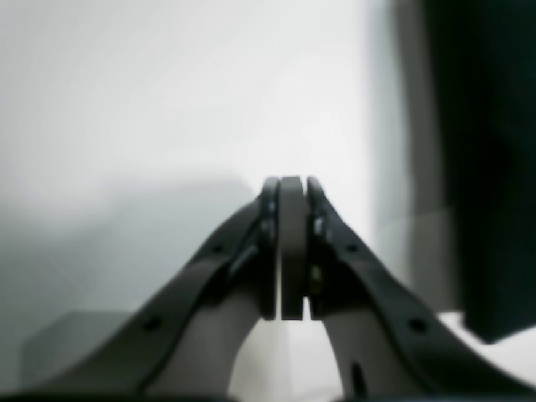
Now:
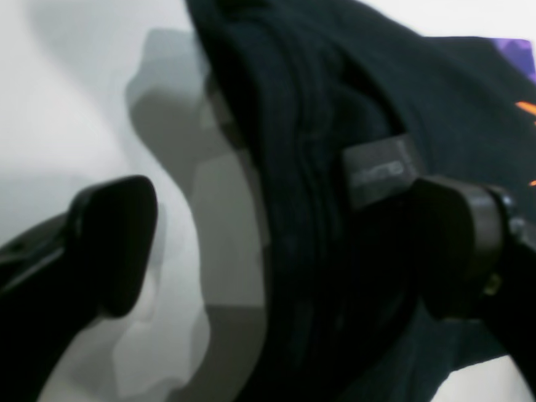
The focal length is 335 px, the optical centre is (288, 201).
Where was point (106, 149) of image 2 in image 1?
[333, 46]
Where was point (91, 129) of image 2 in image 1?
[320, 31]
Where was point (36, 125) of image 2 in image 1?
[281, 31]
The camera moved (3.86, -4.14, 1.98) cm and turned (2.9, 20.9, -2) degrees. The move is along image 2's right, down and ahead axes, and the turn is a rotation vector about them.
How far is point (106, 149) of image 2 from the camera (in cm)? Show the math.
In image 1: (333, 46)
Lens distortion: small
With the camera's turn undone = (333, 46) rotated by (-2.9, -20.9, 2) degrees = (215, 64)
Disparity in x = 215 − 106 = 109 px
Pixels from centre = 215 − 288 = -73 px
Depth = (focal length × move right − pixels from centre × move ahead) / disparity = (335 × 3.86 − (-73) × 1.98) / 109 = (1293.1 − (-144.54)) / 109 = 1437.64 / 109 = 13.2 cm
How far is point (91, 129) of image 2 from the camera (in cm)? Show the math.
In image 1: (320, 31)
Lens distortion: small
With the camera's turn undone = (320, 31) rotated by (-2.9, -20.9, 2) degrees = (202, 46)
Disparity in x = 202 − 91 = 111 px
Pixels from centre = 202 − 288 = -86 px
Depth = (focal length × move right − pixels from centre × move ahead) / disparity = (335 × 3.86 − (-86) × 1.98) / 111 = (1293.1 − (-170.28)) / 111 = 1463.38 / 111 = 13.2 cm
